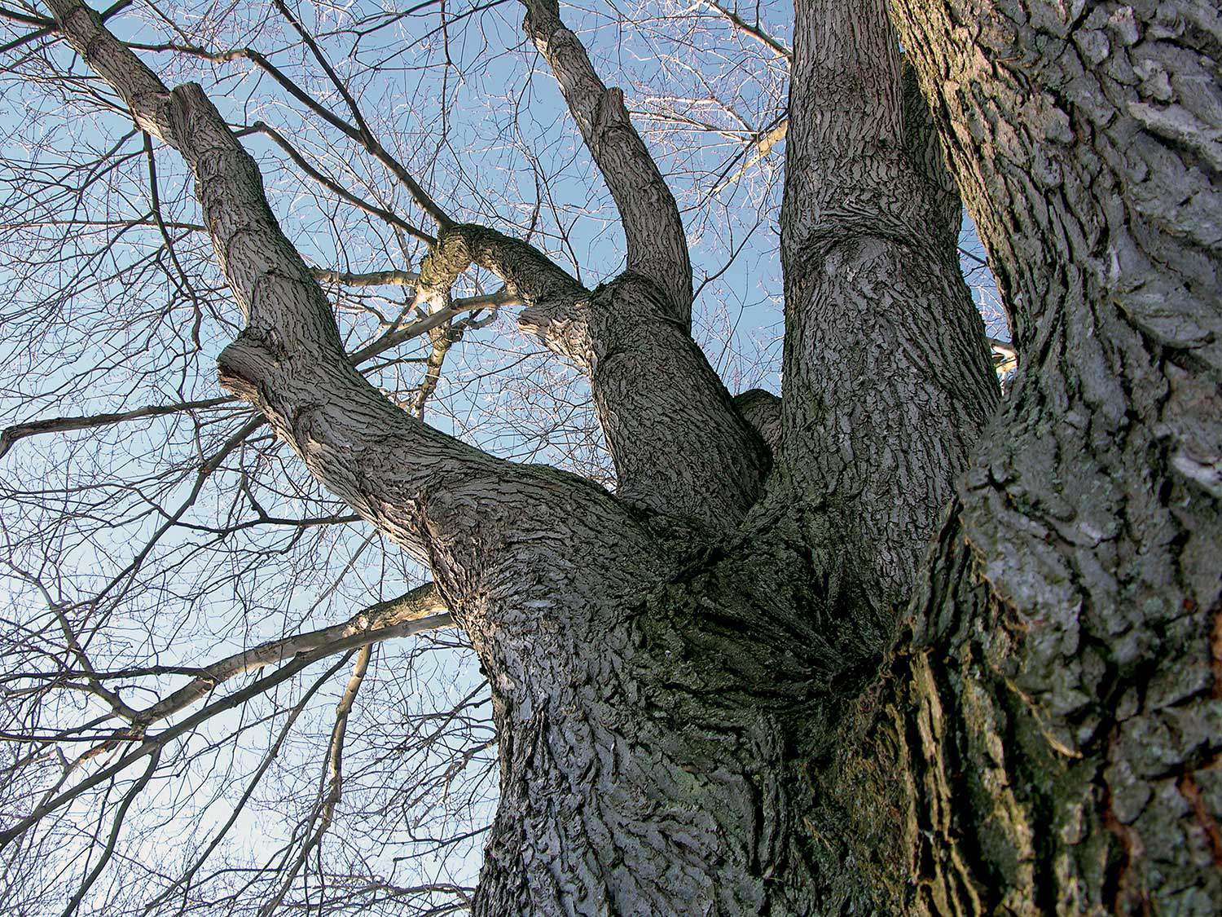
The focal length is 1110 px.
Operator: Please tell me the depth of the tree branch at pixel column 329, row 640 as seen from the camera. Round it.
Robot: About 4.1 m
